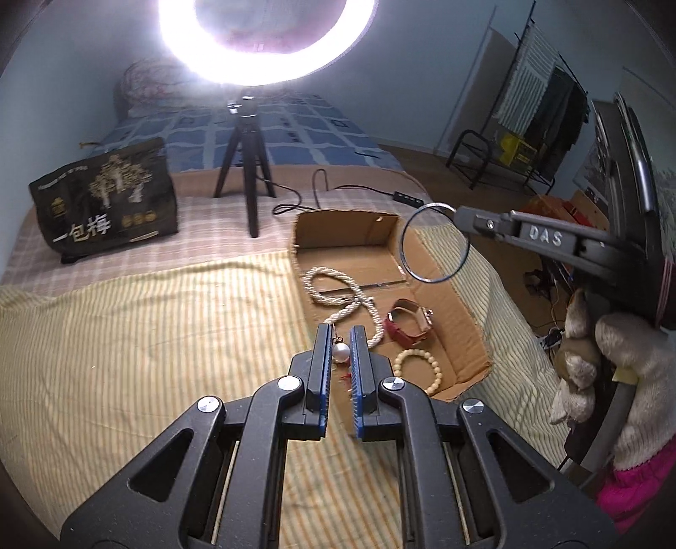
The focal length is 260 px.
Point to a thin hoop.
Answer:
[402,243]

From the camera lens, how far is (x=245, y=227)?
1.260 ft

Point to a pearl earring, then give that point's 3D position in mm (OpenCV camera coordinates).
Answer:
(341,351), at (3, 87, 259)

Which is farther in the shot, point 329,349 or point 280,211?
point 280,211

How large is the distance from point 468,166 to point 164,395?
97.60 inches

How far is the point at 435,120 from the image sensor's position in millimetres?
1778

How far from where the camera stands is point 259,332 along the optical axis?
0.891 ft

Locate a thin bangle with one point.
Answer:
(435, 242)

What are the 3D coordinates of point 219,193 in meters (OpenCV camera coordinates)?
(-0.211, -0.131, 0.417)

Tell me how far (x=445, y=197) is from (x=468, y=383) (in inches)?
56.31

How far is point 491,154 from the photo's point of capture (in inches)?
58.58

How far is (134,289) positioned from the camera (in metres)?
0.255

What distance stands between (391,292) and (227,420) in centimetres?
30.8

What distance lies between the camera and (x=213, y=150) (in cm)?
57.0

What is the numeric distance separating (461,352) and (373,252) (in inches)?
7.73

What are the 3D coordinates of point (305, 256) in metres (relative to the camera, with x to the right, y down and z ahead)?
(-0.046, -0.015, 0.356)

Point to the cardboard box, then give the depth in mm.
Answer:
(464, 320), 283 mm

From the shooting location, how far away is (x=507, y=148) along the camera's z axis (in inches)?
65.51

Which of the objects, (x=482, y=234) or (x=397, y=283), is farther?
(x=397, y=283)

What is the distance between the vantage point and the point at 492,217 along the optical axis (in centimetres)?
15.5

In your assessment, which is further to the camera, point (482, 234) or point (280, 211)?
point (280, 211)
